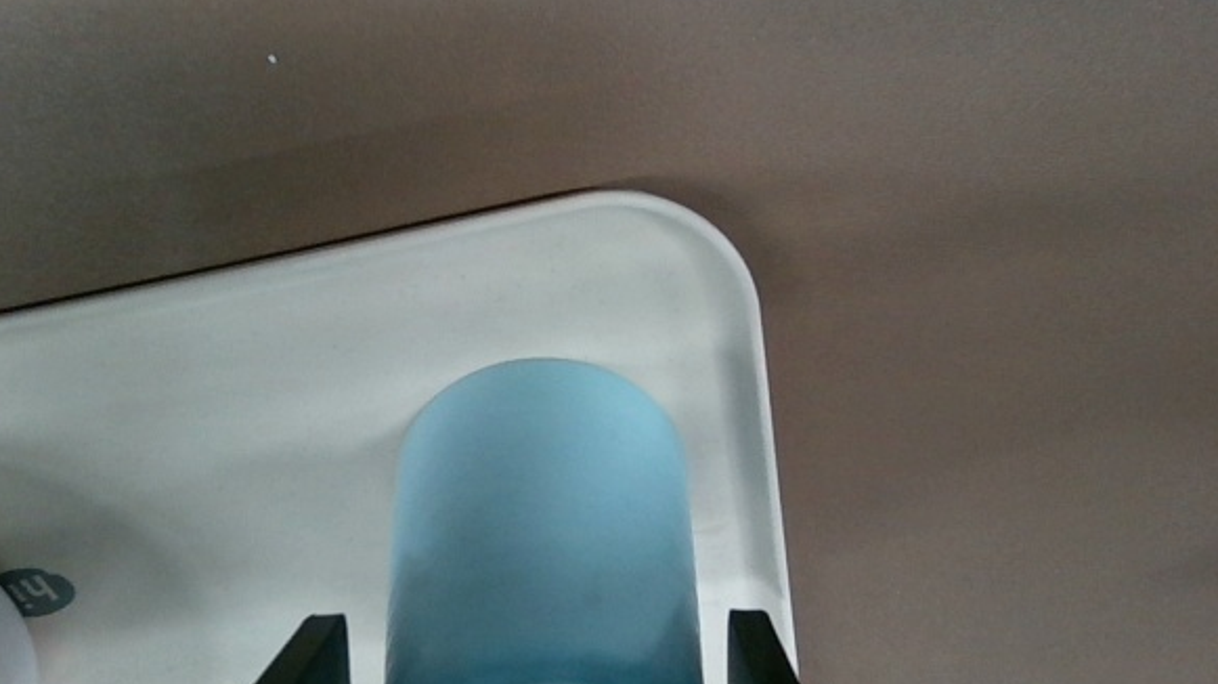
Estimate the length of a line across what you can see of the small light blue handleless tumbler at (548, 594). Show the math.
Actual span: about 5.8 cm
Endpoints: (390, 594), (697, 594)
Span in the image = 697 - 390 = 307 px
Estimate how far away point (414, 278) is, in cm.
18.8
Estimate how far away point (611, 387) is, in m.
0.197
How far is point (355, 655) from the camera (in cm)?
23.3
